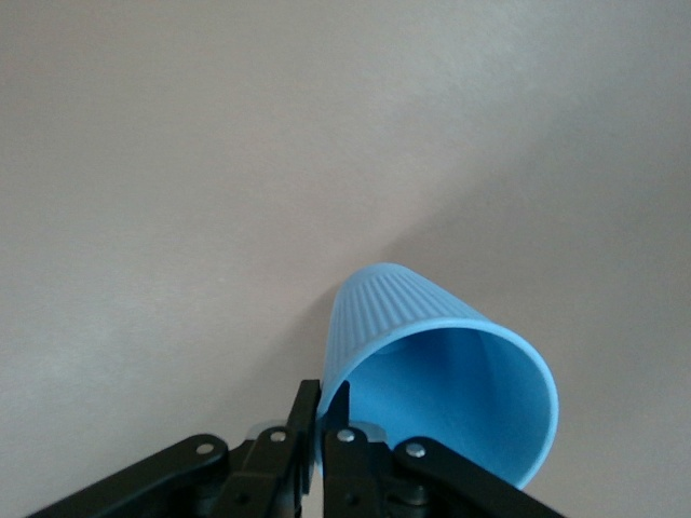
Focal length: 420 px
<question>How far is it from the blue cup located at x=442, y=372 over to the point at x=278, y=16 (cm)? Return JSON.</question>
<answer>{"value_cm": 23.8}</answer>
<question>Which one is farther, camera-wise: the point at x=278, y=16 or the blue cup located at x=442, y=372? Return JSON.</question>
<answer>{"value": "point at x=278, y=16"}</answer>
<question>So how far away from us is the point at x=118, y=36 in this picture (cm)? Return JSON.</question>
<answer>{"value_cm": 25.8}</answer>
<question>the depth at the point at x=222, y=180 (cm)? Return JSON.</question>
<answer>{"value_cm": 27.1}</answer>
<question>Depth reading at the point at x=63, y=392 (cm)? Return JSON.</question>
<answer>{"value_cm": 27.7}</answer>
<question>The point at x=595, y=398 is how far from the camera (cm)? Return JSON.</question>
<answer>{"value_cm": 30.4}</answer>
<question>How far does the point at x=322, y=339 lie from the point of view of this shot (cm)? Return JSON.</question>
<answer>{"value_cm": 28.6}</answer>
